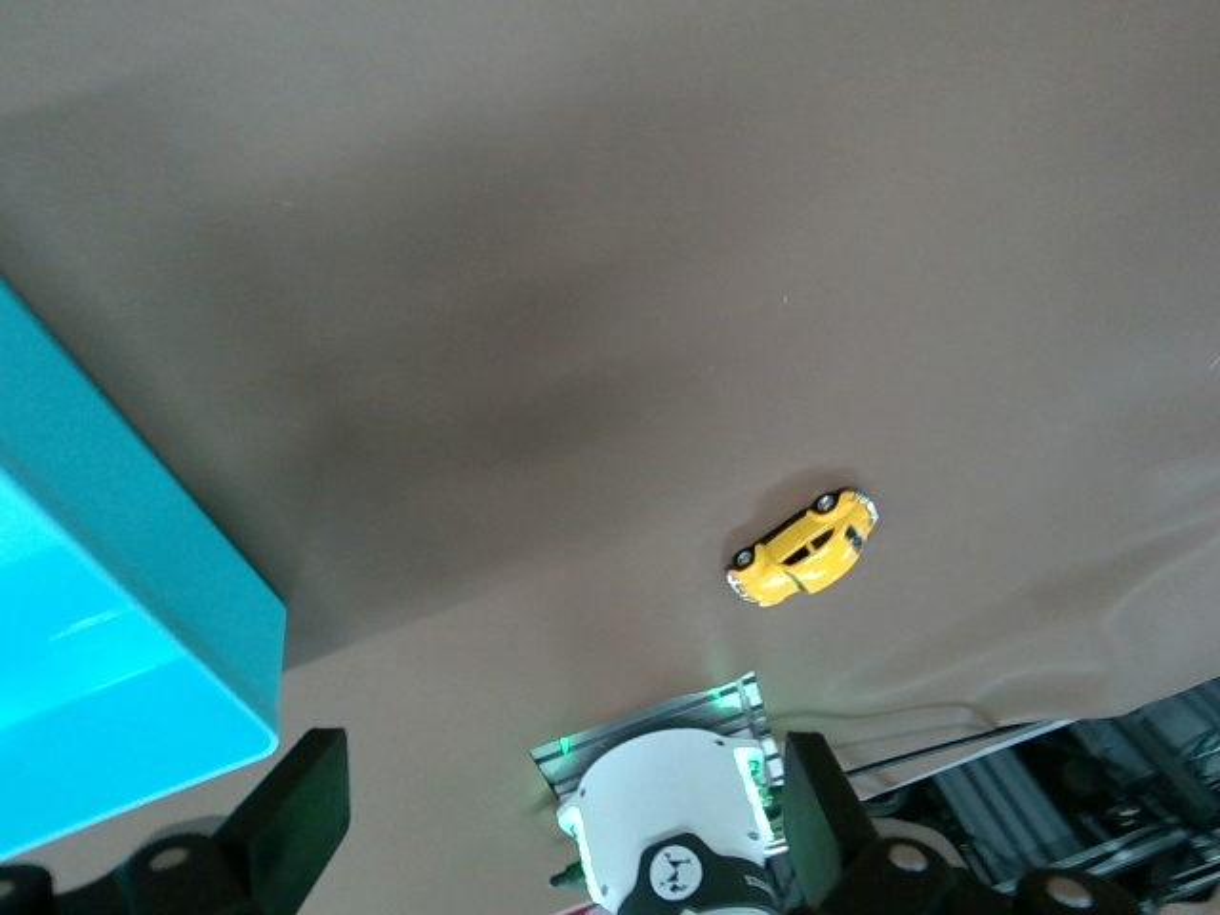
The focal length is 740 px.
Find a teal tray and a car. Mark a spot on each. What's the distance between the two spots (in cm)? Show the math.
Teal tray: at (115, 574), depth ≈ 32.8 cm
Car: at (801, 546), depth ≈ 50.2 cm
Difference in the image plane ≈ 35.1 cm
Depth difference = 50.2 - 32.8 = 17.4 cm
Distance = sqrt(difference in the image plane^2 + depth difference^2) = sqrt(35.1^2 + 17.4^2) = 39.2 cm
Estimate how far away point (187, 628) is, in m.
0.364
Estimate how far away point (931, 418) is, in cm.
49.8
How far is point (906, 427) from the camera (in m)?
0.498
